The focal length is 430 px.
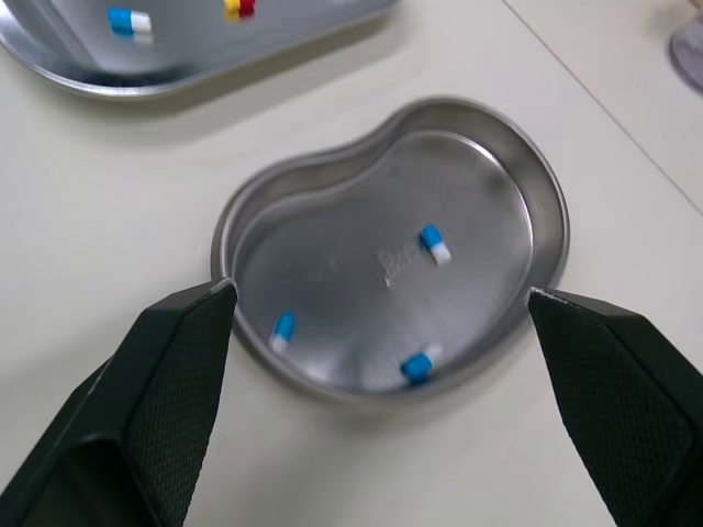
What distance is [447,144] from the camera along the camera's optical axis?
0.753 ft

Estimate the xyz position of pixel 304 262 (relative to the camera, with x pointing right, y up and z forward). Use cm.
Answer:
(-1.9, 0.2, 18.7)

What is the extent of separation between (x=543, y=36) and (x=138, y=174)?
28.3cm

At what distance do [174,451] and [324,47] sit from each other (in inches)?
8.78

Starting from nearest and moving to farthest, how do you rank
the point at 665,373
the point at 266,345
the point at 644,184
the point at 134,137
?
1. the point at 665,373
2. the point at 266,345
3. the point at 134,137
4. the point at 644,184

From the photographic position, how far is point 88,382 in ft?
0.199

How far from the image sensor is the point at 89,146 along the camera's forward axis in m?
0.177

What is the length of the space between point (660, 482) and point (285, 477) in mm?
118

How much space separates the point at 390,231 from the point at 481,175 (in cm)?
6.6

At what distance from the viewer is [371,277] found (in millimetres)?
196

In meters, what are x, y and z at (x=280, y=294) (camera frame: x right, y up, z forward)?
(-0.029, -0.011, 0.178)

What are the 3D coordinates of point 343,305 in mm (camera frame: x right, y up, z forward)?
(-3, -16, 186)

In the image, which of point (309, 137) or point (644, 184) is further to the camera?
point (644, 184)

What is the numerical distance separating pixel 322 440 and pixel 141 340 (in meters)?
0.110

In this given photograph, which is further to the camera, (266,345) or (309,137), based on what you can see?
(309,137)

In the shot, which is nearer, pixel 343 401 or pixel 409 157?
pixel 343 401

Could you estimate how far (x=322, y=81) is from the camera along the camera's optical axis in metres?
0.223

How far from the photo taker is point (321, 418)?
164 millimetres

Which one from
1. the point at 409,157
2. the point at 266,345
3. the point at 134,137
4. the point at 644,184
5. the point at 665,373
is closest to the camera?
the point at 665,373

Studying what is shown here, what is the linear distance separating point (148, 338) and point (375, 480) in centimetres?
12.2

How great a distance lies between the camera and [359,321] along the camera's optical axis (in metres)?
0.186

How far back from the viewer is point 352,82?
228 millimetres

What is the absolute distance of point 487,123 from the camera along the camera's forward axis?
228 mm
